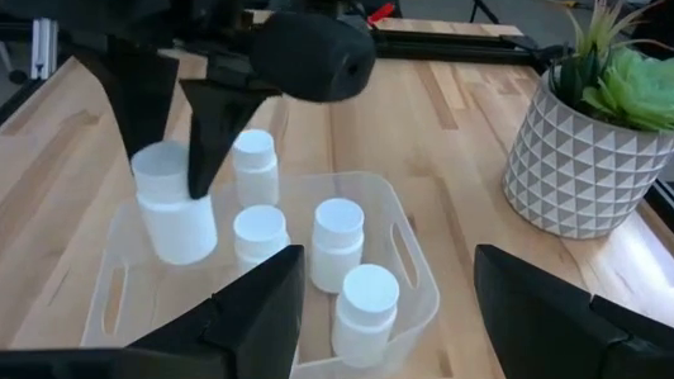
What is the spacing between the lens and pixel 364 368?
276 mm

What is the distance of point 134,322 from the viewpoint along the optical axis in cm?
31.1

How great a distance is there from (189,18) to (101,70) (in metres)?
0.062

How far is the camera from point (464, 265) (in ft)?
1.205

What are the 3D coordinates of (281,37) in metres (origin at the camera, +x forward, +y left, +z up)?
(0.178, 0.023, 0.065)

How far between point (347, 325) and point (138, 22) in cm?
19.6

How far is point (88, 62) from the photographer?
0.714 feet

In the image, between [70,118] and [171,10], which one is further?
[70,118]

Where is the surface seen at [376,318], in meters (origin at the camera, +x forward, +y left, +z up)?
(0.249, -0.025, -0.079)

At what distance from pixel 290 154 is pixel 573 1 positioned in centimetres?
430.9

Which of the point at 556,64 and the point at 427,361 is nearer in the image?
the point at 427,361

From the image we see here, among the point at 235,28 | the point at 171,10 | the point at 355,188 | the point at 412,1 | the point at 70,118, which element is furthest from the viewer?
the point at 412,1

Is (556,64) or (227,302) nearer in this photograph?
(227,302)

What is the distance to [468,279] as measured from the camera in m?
0.355

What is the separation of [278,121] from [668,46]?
3.580 m

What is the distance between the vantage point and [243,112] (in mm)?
227

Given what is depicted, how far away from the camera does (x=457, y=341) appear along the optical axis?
31.1cm

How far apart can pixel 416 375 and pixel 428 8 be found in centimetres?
354.9

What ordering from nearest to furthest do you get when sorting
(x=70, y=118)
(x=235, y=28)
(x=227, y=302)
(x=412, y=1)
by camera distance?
(x=227, y=302) → (x=235, y=28) → (x=70, y=118) → (x=412, y=1)

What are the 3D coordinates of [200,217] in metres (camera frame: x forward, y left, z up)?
(0.259, 0.083, -0.017)

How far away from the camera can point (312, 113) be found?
1.778 ft

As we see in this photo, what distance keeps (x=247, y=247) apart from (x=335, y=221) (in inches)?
2.47

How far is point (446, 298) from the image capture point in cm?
34.0
